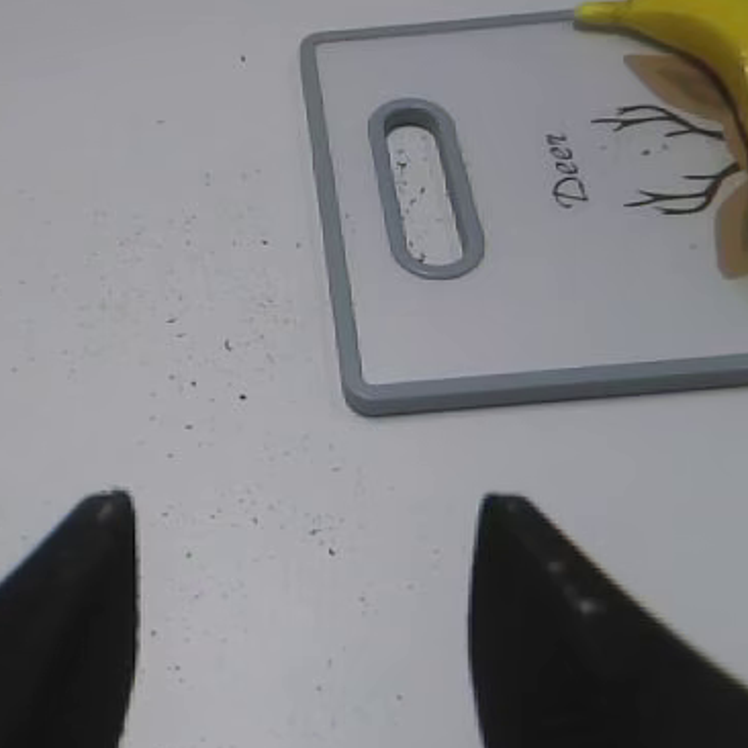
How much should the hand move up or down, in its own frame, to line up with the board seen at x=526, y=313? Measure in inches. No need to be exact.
down 3in
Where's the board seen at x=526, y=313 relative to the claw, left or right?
right
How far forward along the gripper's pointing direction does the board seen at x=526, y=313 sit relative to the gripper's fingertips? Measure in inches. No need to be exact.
roughly 11in
